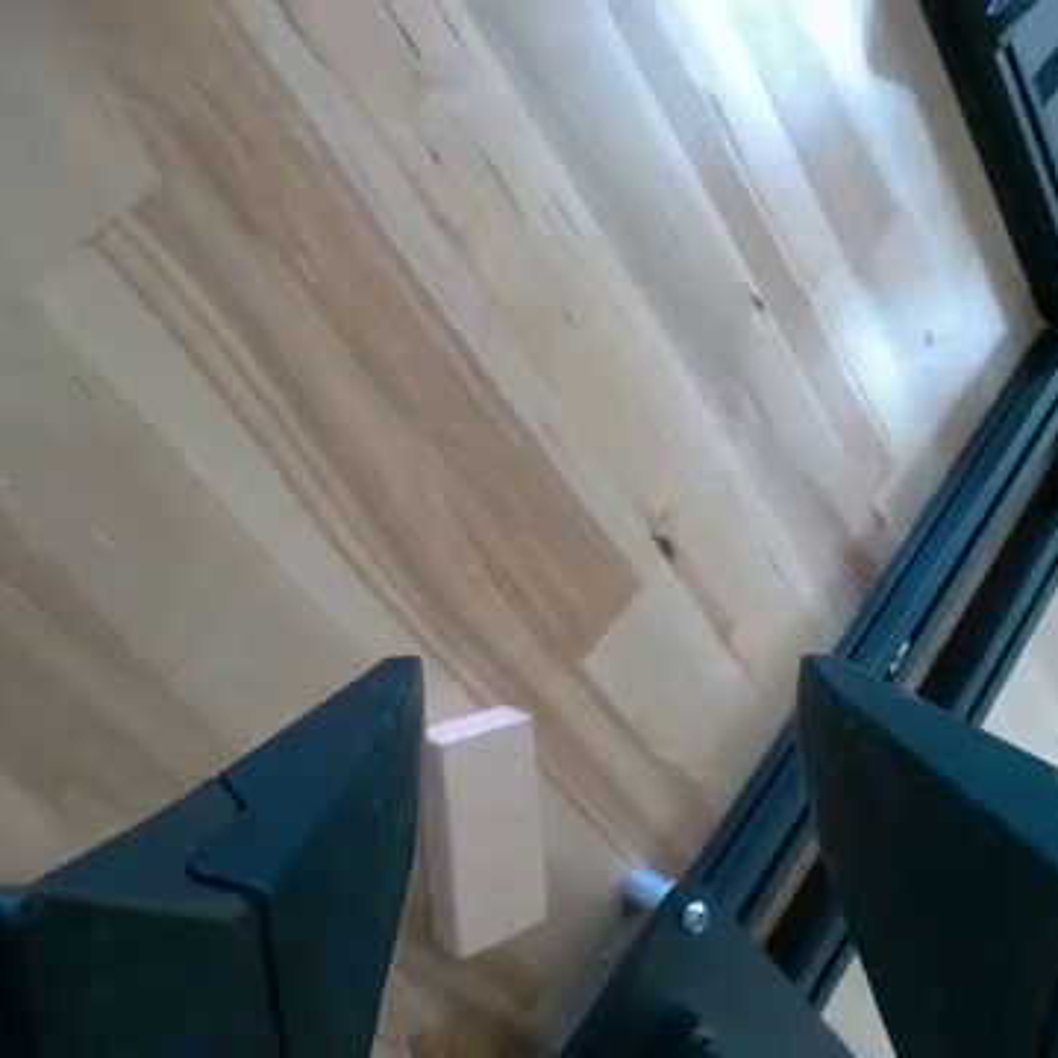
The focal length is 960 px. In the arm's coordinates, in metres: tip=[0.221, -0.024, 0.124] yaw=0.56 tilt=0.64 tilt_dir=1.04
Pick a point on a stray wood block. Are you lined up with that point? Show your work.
Stray wood block: at (477, 830)
Spot straight below the gripper: (248, 566)
Offset right in the image: about 0.056 m
Offset up in the image: about -0.073 m
Image right, in the arm's axes = (cos(yaw), sin(yaw)) = (cos(0.56), sin(0.56)) = (0.847, 0.531)
Image up, in the arm's axes = (-sin(yaw), cos(yaw)) = (-0.531, 0.847)
Move = offset right * image right + offset up * image up = 0.056 * (0.847, 0.531) + (-0.073) * (-0.531, 0.847) = (0.086, -0.032) m
New position = tip + move = (0.221, -0.024) + (0.086, -0.032) = (0.307, -0.056) m
Distance to move = sqrt(0.086^2 + (-0.032)^2) = 0.092 m
Lined up (within 0.02 m)? 0.092 >= 0.02, so no
